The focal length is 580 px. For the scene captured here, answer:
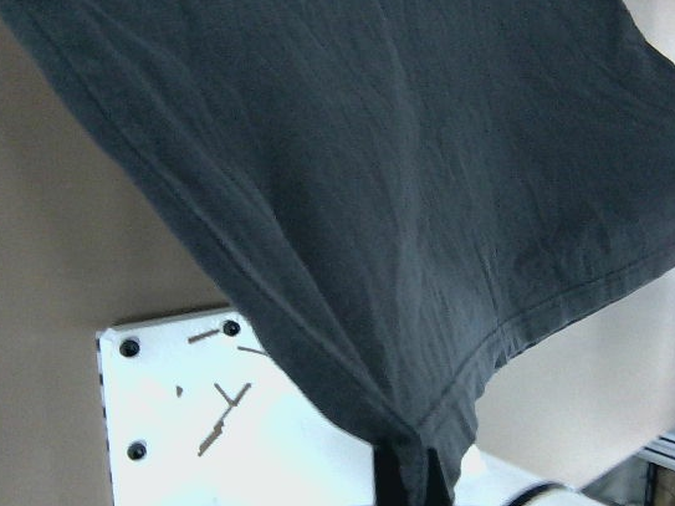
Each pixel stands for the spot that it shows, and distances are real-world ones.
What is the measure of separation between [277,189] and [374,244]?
0.233 feet

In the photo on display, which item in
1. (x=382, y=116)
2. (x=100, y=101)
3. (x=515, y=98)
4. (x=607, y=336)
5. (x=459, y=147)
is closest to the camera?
(x=100, y=101)

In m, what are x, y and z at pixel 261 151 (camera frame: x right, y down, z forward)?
(-0.044, -0.059, 0.340)

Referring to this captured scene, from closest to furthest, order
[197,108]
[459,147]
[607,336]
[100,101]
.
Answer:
1. [100,101]
2. [197,108]
3. [459,147]
4. [607,336]

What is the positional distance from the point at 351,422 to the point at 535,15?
0.393 meters

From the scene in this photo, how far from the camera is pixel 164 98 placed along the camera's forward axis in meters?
0.314

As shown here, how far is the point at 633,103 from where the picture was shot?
1.815 feet

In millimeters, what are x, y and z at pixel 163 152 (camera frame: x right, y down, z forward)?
(-91, -53, 308)

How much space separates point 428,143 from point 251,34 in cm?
14.1

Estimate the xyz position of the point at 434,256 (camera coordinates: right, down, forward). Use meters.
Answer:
(0.068, 0.003, 0.404)

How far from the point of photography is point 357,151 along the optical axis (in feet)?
1.199

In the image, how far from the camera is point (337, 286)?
1.126ft

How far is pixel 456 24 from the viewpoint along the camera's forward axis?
1.408 ft

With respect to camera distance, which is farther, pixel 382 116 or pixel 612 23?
pixel 612 23

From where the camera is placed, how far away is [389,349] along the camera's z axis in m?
0.351

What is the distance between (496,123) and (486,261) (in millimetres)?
109

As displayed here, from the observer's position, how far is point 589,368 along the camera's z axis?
1.711 feet

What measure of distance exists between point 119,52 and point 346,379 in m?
0.201

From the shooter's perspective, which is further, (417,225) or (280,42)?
(417,225)

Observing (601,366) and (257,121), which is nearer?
(257,121)

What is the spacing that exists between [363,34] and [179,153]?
0.147 metres

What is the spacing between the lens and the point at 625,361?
56.2 cm

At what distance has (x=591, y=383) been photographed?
534 mm
